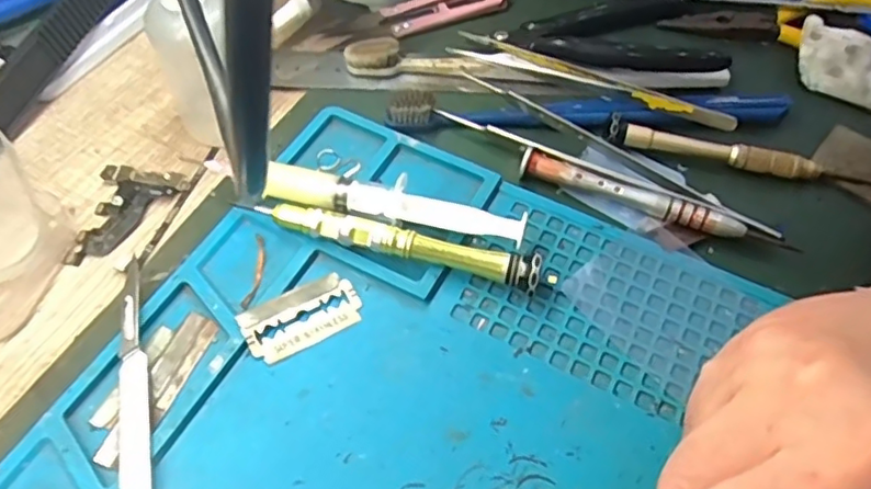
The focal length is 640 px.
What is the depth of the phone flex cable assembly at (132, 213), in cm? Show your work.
Opposite edges: (65, 264), (174, 172)
Actual size across the view ≈ 5.9 cm
Apparent size = √((174 - 65)² + (264 - 172)²) = 143 px
Distance = focal length × actual size / apparent size = 640 × 5.9 / 143 = 26.4 cm
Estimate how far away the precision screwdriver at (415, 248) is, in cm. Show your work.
Opposite edges: (255, 210), (541, 270)
Actual size across the view ≈ 11.2 cm
Apparent size = √((541 - 255)² + (270 - 210)²) = 292 px
Distance = focal length × actual size / apparent size = 640 × 11.2 / 292 = 24.5 cm
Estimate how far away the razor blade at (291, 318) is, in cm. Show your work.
Opposite edges: (246, 344), (356, 292)
Actual size across the view ≈ 4.4 cm
Apparent size = √((356 - 246)² + (344 - 292)²) = 122 px
Distance = focal length × actual size / apparent size = 640 × 4.4 / 122 = 23.1 cm
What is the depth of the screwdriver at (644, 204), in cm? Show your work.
Opposite edges: (523, 157), (796, 250)
Actual size across the view ≈ 12.0 cm
Apparent size = √((796 - 523)² + (250 - 157)²) = 288 px
Distance = focal length × actual size / apparent size = 640 × 12.0 / 288 = 26.7 cm
